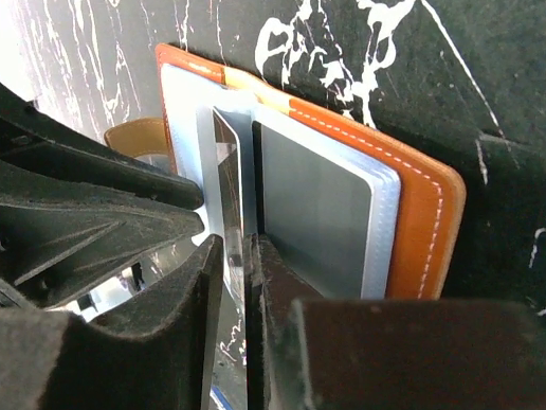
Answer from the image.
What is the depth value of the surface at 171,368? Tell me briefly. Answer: 65 mm from the camera.
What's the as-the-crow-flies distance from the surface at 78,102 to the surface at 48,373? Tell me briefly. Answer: Estimated: 389 mm.
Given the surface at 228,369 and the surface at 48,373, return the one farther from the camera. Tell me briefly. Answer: Probably the surface at 228,369.
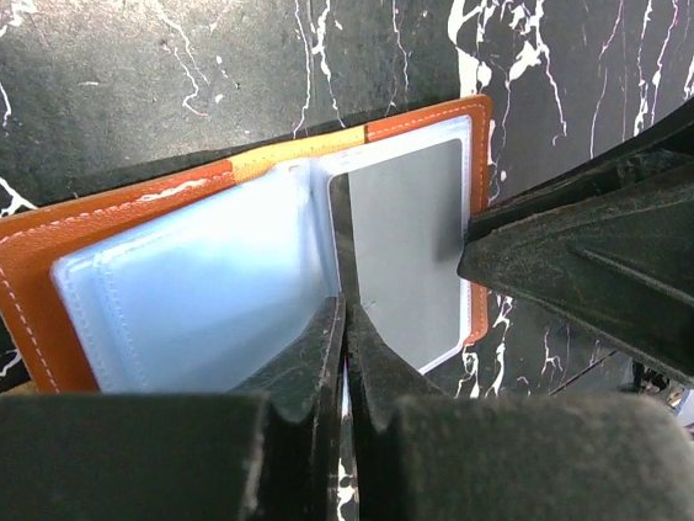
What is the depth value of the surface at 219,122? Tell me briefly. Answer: 124 mm from the camera.
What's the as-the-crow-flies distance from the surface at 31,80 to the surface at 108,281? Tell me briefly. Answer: Estimated: 45 mm.
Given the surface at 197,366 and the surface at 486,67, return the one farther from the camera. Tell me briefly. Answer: Probably the surface at 486,67.
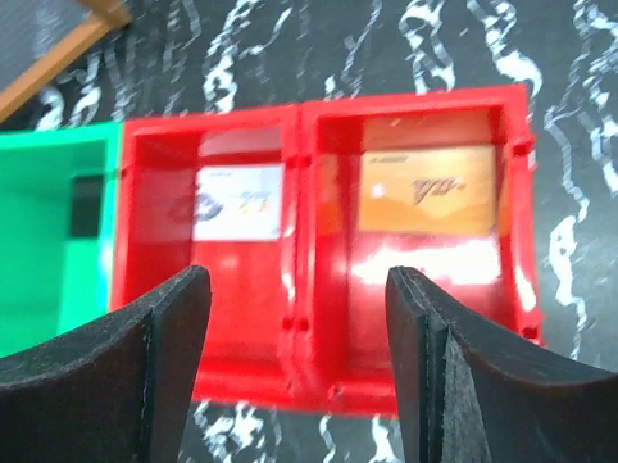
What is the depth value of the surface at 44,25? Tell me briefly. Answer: 457 mm from the camera.
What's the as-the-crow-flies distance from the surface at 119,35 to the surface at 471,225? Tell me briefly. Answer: Estimated: 333 mm.
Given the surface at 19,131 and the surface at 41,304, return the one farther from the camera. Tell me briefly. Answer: Probably the surface at 19,131.
